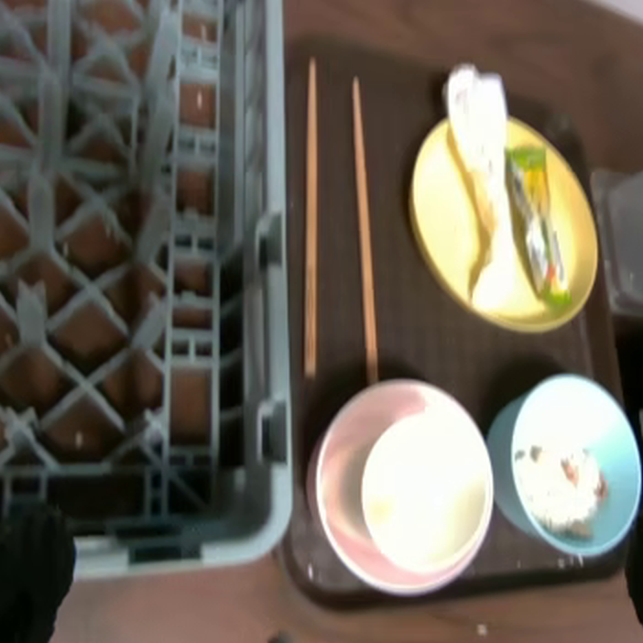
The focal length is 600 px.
Prompt: The plate @ (449,231) would fall on which page of a book spread, right or left, if the image is printed as-is?
Response: right

Prompt: Which vertical line of a 3x3 composition grid lies closer to the plate @ (449,231): right or left?
Response: right

Prompt: A card covers exactly one half of the image, right or left. Which half must it be if the part of the dark brown serving tray @ (486,361) is showing?
Response: left

Prompt: In normalised coordinates running from -1 at the left edge to +1 at the right edge, is the dark brown serving tray @ (486,361)'s horizontal coordinate negative or positive?
Response: positive

